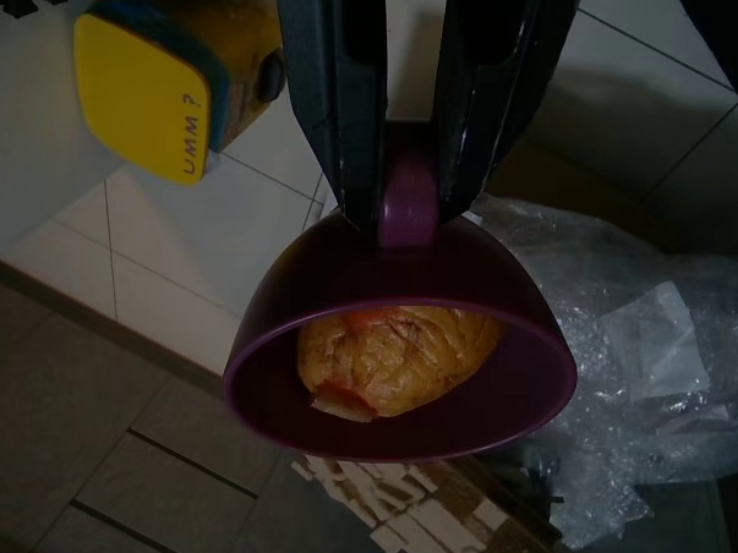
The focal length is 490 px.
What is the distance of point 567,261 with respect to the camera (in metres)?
0.646

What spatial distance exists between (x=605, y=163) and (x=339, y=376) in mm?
924

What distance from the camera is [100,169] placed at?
3.100ft

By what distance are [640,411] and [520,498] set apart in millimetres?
198

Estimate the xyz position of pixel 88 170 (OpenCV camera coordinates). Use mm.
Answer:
(-537, -203, 913)

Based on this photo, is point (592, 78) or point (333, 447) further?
point (592, 78)

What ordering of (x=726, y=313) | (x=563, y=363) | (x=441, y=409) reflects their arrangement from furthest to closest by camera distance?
(x=726, y=313) → (x=441, y=409) → (x=563, y=363)

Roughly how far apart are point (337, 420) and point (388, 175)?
0.104m

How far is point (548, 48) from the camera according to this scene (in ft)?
0.218

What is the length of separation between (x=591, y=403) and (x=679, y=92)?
53.2 cm

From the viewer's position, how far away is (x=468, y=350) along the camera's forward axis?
0.128m

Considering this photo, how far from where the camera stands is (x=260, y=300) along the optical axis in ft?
0.411

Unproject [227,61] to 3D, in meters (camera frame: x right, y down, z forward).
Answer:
(-0.234, -0.355, 0.792)

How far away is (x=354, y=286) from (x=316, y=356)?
5.4 cm

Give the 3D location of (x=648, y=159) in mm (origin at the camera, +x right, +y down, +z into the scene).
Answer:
(507, -213, 881)

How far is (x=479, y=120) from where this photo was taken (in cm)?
7.2

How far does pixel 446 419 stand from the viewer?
6.28 inches

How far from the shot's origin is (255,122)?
108.3cm

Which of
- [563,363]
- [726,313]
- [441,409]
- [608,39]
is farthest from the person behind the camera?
[608,39]

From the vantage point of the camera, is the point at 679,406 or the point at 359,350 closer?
the point at 359,350

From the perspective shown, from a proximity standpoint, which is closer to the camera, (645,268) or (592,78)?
(645,268)

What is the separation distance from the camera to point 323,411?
16.5cm

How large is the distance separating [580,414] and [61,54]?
94.3cm
